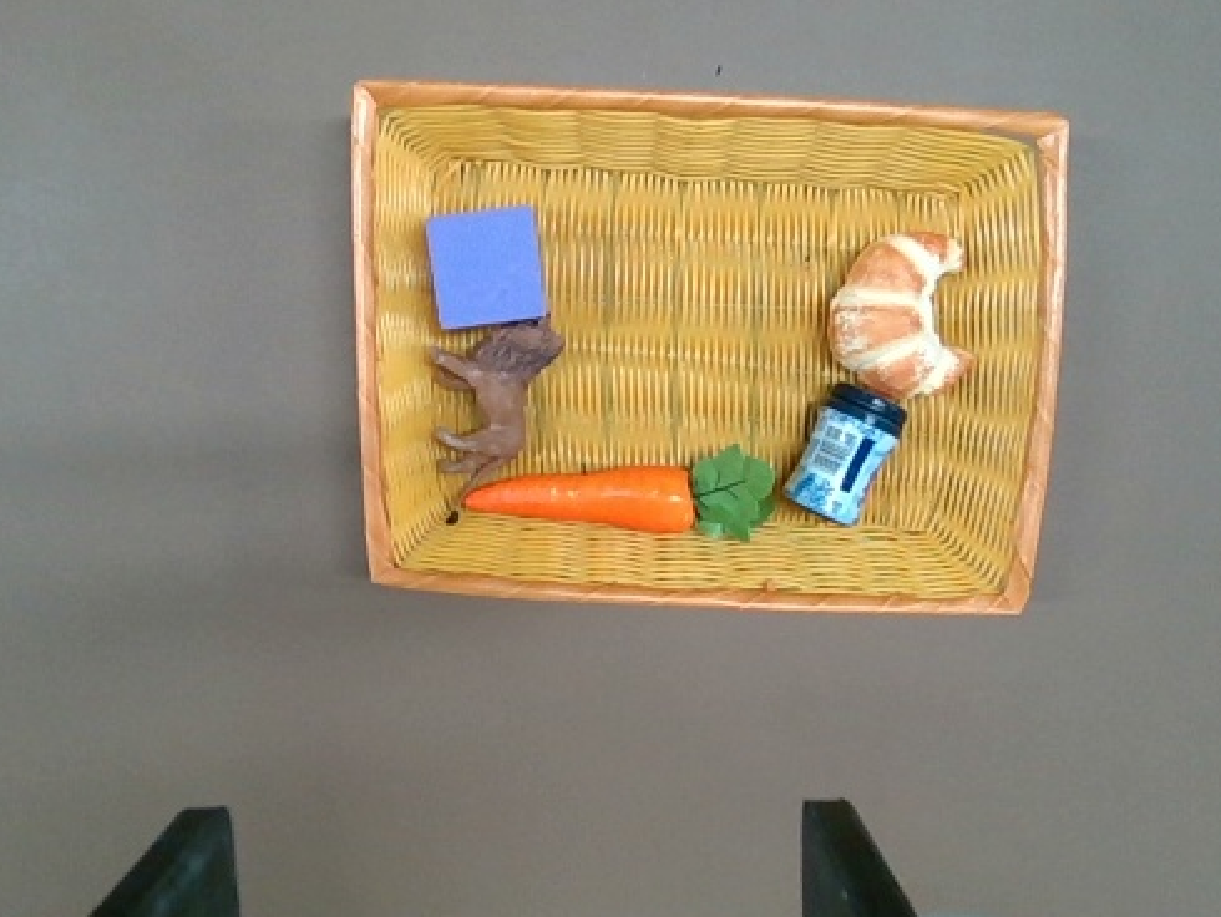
> If a label said the purple cube @ (x=484, y=250) is shorter than the yellow basket @ (x=706, y=220), would the label be inaccurate?
no
> If the image's left-right axis were reversed, which side of the croissant @ (x=883, y=312) would the purple cube @ (x=484, y=250) be on: left or right?
right
> Picture this frame reflected across its vertical center line. On which side of the purple cube @ (x=484, y=250), left or right, does the croissant @ (x=883, y=312) land?
left
> If a sorter got both items wrong, which would it have put in the 'large' bin: the yellow basket @ (x=706, y=220) or the purple cube @ (x=484, y=250)?
the purple cube
